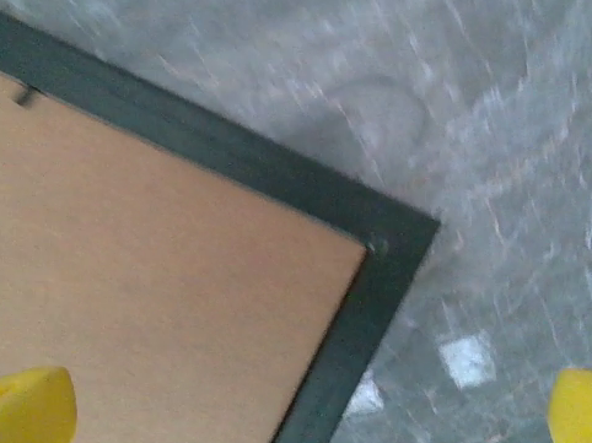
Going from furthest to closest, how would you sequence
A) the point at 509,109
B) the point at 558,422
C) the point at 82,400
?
the point at 82,400 > the point at 509,109 > the point at 558,422

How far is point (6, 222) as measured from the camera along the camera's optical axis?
0.517 ft

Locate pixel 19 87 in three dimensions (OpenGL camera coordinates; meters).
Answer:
(-0.086, 0.042, -0.151)

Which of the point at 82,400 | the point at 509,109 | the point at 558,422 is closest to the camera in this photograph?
the point at 558,422

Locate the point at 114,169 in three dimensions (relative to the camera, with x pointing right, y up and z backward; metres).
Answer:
(-0.057, 0.016, -0.153)

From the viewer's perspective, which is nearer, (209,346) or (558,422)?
(558,422)

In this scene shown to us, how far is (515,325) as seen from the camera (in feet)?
0.510

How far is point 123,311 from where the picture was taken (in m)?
0.160

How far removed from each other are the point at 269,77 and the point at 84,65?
2.24 inches

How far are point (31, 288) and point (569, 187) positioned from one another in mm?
177

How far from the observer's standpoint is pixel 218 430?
0.165 metres

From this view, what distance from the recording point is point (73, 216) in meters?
0.156

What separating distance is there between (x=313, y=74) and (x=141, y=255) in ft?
0.262

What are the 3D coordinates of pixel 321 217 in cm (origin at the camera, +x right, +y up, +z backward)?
(0.8, 0.1, -15.0)

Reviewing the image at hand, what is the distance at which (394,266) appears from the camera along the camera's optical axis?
5.75 inches

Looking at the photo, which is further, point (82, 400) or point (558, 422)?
point (82, 400)

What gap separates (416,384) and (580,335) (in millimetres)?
56

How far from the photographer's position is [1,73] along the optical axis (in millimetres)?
150

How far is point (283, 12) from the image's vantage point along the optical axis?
144 millimetres

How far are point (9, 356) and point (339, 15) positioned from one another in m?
0.155

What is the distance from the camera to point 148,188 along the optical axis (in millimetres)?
154

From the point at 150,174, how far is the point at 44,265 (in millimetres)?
47

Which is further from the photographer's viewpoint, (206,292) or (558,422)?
(206,292)
